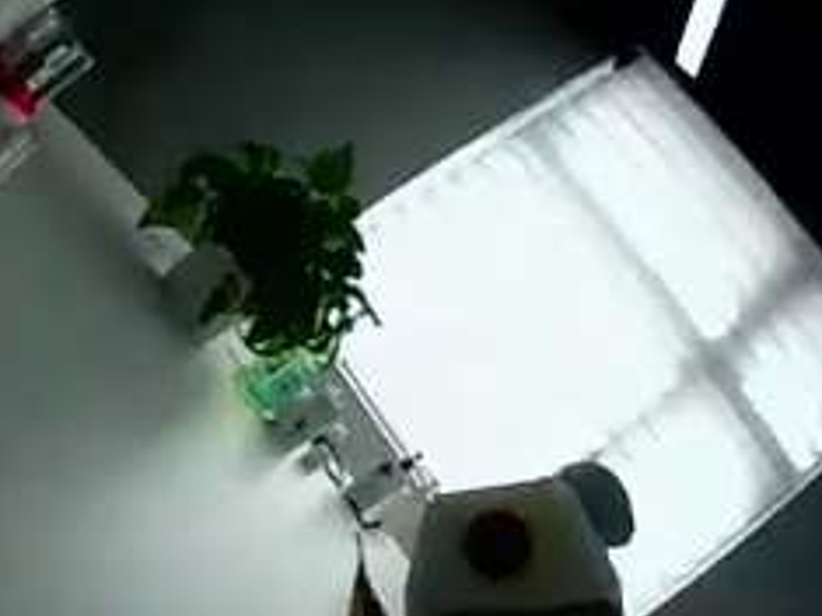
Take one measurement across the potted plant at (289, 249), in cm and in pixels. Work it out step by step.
Physical size ≈ 27.8 cm
Edge pixels: (187, 260), (361, 242)
Size in the image = √((361 - 187)² + (260 - 242)²) = 175 px
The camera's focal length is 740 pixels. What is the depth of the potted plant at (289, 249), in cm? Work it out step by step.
Depth = focal length × physical size / size in the image = 740 × 27.8 / 175 = 117.6 cm
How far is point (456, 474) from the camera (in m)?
2.494
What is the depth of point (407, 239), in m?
2.655
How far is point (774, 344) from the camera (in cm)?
237.9
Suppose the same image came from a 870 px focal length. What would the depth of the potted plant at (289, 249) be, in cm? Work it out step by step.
Depth = focal length × physical size / size in the image = 870 × 27.8 / 175 = 138.2 cm
